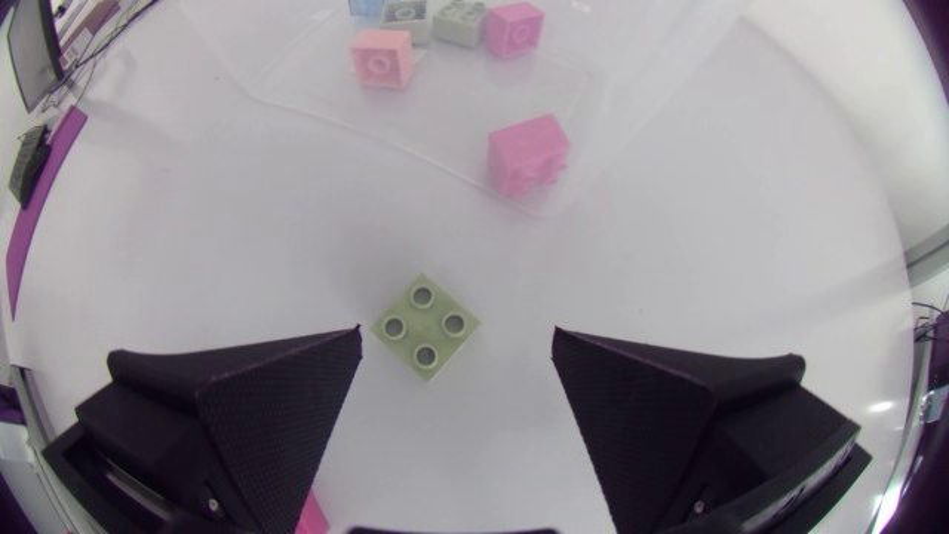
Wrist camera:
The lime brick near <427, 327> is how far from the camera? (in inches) 4.9 in
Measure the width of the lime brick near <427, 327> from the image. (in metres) 0.031 m
